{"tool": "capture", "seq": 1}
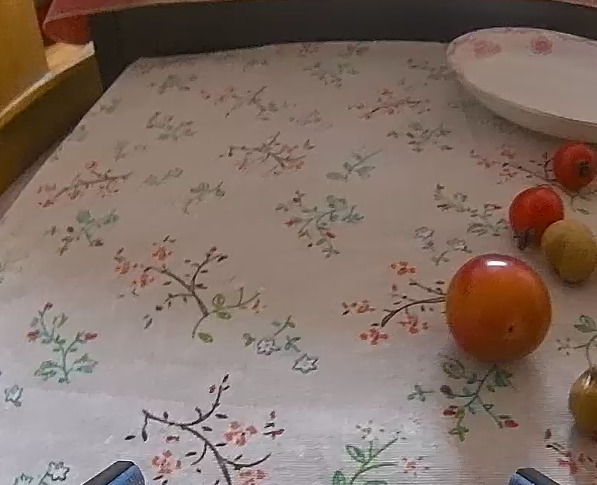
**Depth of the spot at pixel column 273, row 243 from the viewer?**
I'd say 0.283 meters.

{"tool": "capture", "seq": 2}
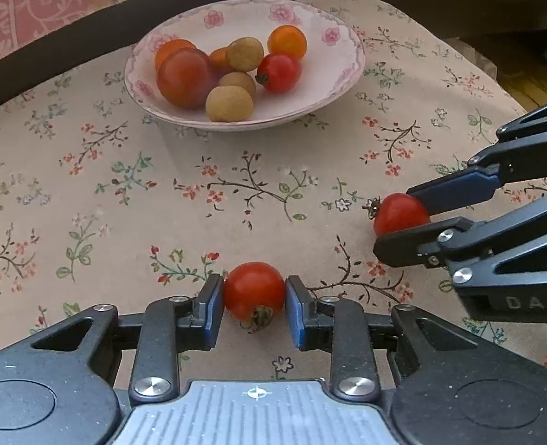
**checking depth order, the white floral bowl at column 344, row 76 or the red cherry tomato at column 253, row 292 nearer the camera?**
The red cherry tomato is closer.

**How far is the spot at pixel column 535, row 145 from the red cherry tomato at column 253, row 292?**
Somewhere around 0.141 meters.

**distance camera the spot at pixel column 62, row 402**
It's roughly 0.047 meters from the lens.

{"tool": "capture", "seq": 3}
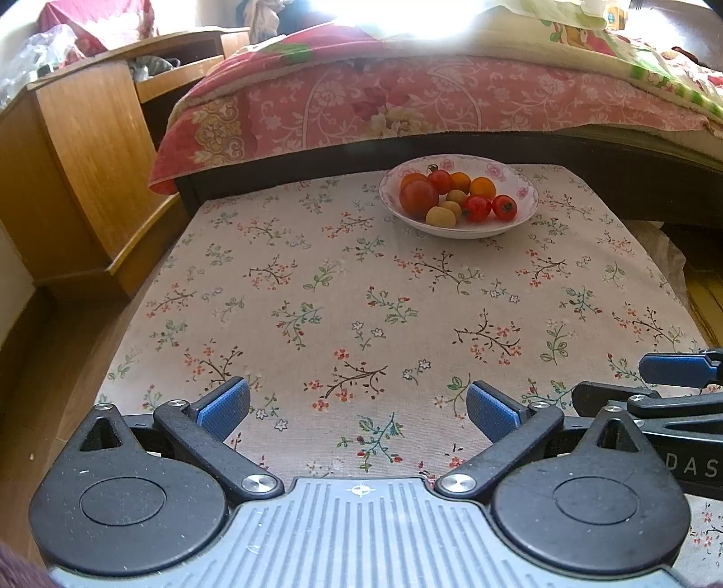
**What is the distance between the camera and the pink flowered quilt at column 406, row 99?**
Around 0.396 meters.

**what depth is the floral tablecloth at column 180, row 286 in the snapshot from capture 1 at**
Around 0.261 meters.

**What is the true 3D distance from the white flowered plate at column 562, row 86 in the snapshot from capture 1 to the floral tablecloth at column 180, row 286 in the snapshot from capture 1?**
Best guess: 0.337 meters.

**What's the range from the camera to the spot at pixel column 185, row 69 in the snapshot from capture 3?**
I'd estimate 0.820 meters.

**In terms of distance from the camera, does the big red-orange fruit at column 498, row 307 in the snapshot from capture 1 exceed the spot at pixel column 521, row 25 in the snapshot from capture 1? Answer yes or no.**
No

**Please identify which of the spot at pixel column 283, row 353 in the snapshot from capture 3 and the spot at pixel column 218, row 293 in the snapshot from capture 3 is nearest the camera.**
The spot at pixel column 283, row 353 in the snapshot from capture 3, it seems.

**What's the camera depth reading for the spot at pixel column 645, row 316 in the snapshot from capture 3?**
0.233 meters.

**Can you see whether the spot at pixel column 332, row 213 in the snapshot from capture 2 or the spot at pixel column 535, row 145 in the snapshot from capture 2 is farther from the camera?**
The spot at pixel column 332, row 213 in the snapshot from capture 2 is farther.

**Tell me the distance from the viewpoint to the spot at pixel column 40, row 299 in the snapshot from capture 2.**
0.168 meters from the camera.

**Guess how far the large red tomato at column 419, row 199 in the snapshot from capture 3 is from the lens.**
Roughly 0.339 meters from the viewpoint.

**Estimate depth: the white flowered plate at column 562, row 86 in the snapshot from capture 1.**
Approximately 0.408 meters.

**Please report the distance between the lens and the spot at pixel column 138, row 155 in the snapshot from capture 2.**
0.224 meters, roughly.

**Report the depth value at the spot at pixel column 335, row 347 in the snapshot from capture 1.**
0.227 meters or so.

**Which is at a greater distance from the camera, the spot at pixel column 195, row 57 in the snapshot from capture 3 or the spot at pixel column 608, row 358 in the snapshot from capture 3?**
Probably the spot at pixel column 195, row 57 in the snapshot from capture 3.

